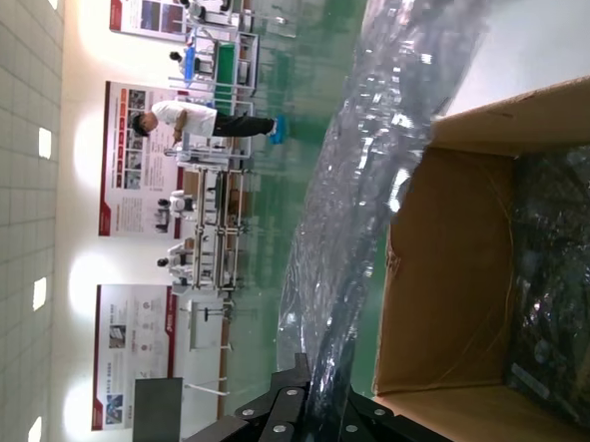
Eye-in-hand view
Question: How far back from the lens is the point at 589,392? Tell me briefly.
Answer: Somewhere near 29.9 cm.

Question: Tell me: the point at 489,50 or the point at 586,211, which is nearer the camera? Tell me briefly.
Answer: The nearer one is the point at 586,211.

Question: From where the camera is, is the point at 575,89 the more distant one compared to the point at 221,145? (yes/no)
Answer: No

Question: How far is the point at 489,50 located from the point at 216,346? Tell me briefly.
Answer: 642.0 cm or so.

